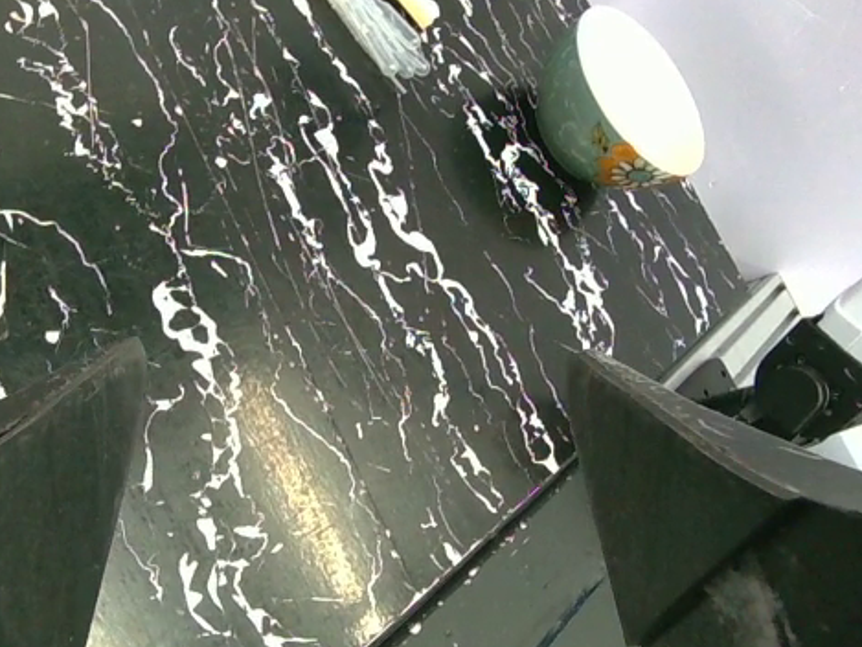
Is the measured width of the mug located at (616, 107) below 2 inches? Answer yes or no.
no
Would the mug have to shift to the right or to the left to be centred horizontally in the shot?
left
